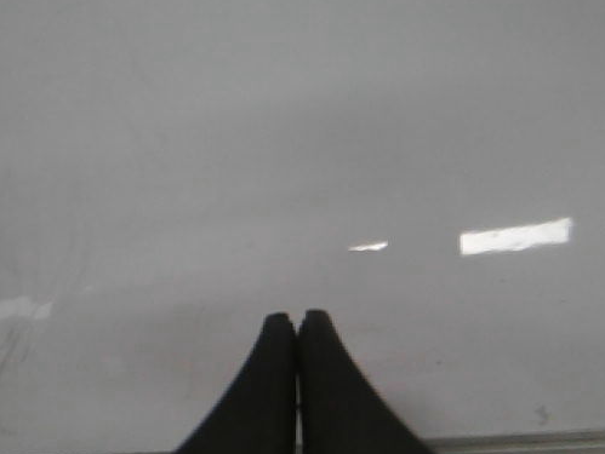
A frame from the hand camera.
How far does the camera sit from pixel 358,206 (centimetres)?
About 19.7 cm

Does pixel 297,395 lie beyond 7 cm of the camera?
Yes

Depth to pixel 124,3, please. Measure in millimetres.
About 208 mm

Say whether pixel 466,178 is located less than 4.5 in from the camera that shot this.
No

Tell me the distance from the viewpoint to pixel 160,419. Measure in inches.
About 8.4 in

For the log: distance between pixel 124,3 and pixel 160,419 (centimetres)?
About 14.9 cm

